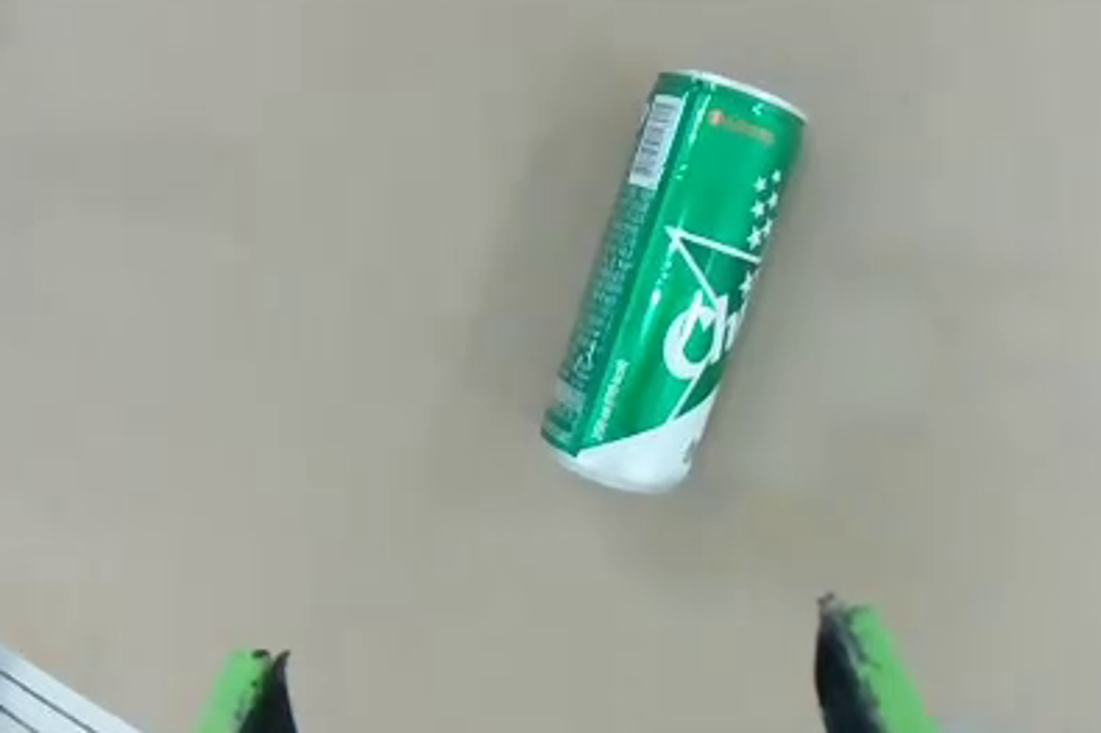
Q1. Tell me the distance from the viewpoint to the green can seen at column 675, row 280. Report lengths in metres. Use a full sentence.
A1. Relative to the camera, the green can seen at column 675, row 280 sits at a depth of 0.304m.

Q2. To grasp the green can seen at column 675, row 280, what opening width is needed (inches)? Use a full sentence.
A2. The span of the green can seen at column 675, row 280 from edge to edge is 2.0in.

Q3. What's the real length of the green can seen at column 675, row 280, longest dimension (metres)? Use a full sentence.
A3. At its longest, the green can seen at column 675, row 280 measures roughly 0.133m.

